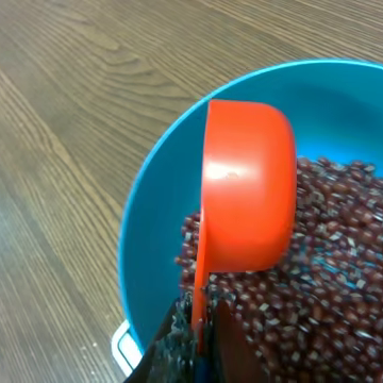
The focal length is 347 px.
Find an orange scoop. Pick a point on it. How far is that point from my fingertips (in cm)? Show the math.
Where the fingertips would meet: pixel (208, 316), depth ≈ 9.5 cm
Orange scoop: pixel (243, 191), depth ≈ 10.1 cm
Ahead = object depth − fingertip depth = 10.1 − 9.5 = 0.6 cm
Right of the fingertips ≈ 1.0 cm
Down from the fingertips ≈ -3.4 cm
Straight-line distance = √(ahead² + right² + down²) = √(0.6² + 1.0² + (-3.4)²) = 3.6 cm
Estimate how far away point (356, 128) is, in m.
0.187
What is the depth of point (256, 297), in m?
0.182
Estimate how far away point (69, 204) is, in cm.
32.9
